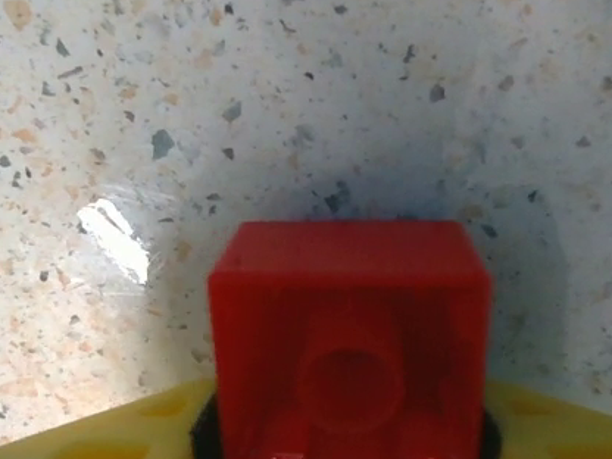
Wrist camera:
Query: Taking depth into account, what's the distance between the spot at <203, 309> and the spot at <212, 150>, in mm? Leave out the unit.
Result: 26
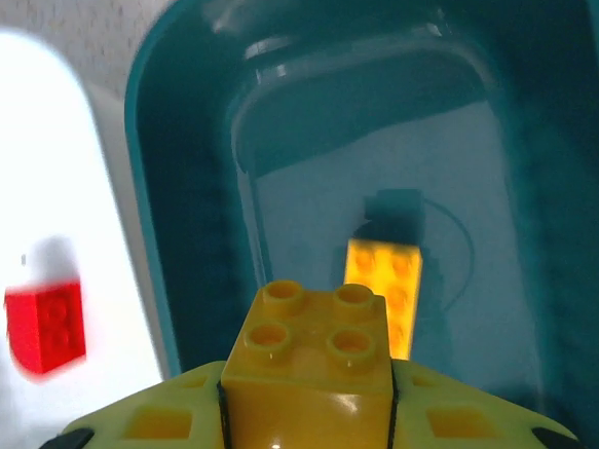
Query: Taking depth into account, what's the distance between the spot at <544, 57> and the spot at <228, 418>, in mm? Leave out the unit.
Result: 158
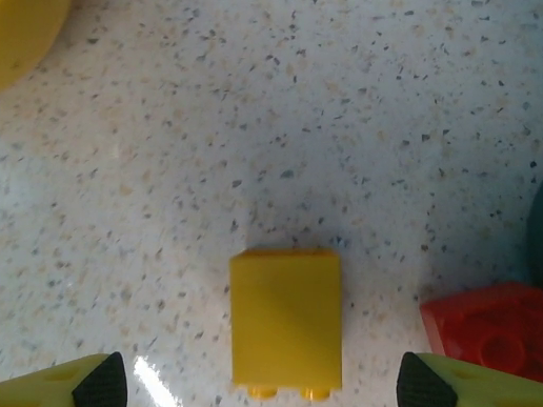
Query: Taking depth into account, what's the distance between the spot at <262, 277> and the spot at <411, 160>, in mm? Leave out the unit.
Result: 69
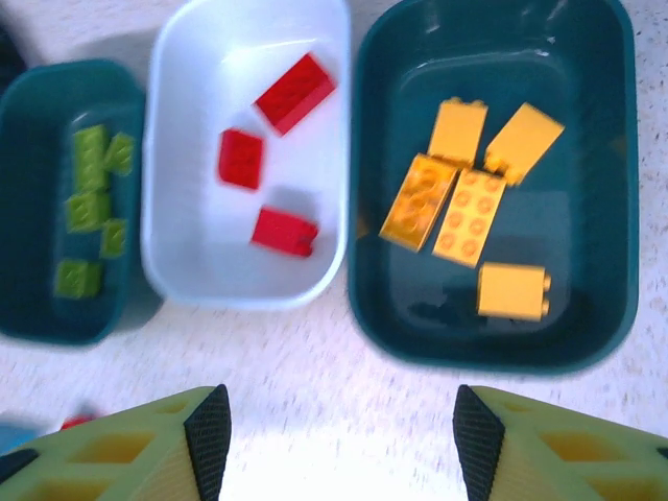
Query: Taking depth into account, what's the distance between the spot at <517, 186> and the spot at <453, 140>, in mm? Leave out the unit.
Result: 61
